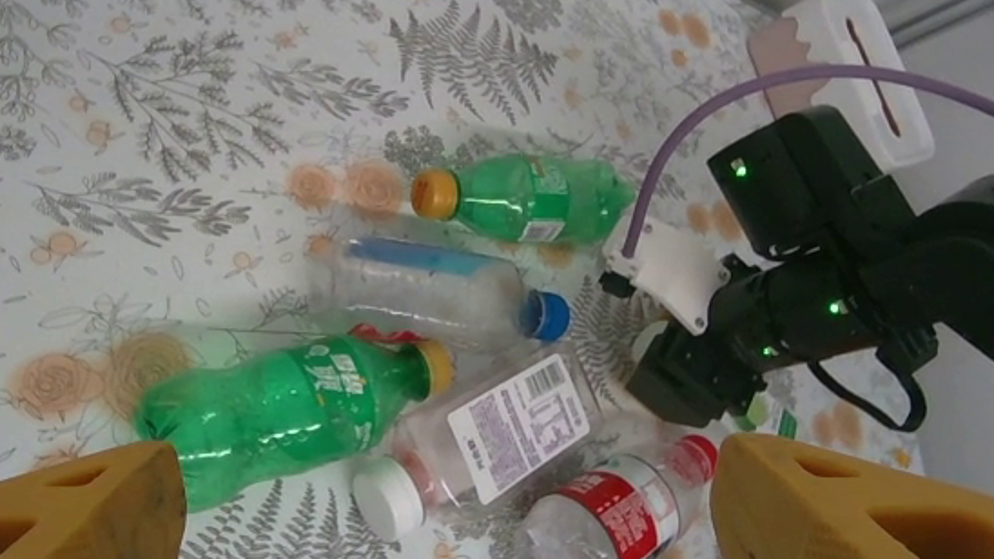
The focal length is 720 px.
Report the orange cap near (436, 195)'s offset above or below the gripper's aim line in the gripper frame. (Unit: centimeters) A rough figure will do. down by 10 cm
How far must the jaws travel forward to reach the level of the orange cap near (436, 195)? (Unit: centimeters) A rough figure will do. approximately 32 cm
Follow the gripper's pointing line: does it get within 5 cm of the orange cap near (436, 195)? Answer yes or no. no
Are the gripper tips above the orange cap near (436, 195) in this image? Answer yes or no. no
